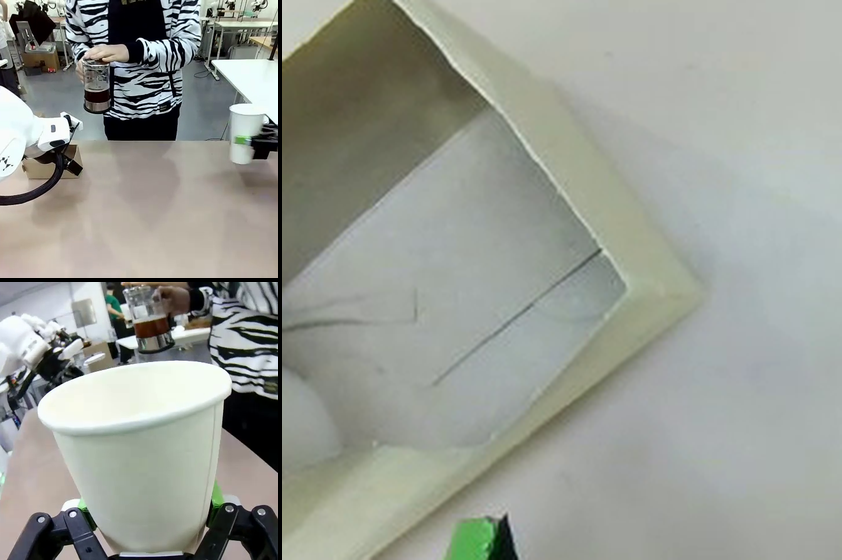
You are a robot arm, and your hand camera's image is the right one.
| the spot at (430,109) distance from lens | 246mm |
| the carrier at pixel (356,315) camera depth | 273mm |
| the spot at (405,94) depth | 231mm |
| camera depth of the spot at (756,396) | 232mm |
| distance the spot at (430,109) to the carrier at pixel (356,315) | 69mm |
